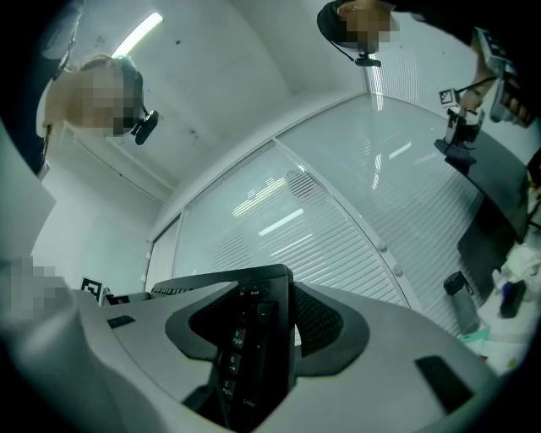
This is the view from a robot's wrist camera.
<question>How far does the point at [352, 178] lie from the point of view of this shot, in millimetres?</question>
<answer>From the lens, the point at [352, 178] is about 501 millimetres away.</answer>
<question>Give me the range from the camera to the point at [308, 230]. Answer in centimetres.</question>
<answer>The point at [308, 230] is at a depth of 51.3 centimetres.</answer>
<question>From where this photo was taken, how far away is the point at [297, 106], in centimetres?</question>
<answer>Along the camera's viewing axis, the point at [297, 106] is 123.0 centimetres out.</answer>
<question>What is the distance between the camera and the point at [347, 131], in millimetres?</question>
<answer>In camera coordinates, the point at [347, 131] has a depth of 662 millimetres.</answer>
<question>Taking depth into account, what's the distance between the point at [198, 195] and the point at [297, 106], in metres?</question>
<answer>A string stretched from the point at [198, 195] to the point at [297, 106] would measure 1.569 metres.</answer>
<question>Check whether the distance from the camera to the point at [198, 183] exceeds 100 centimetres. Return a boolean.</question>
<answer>true</answer>
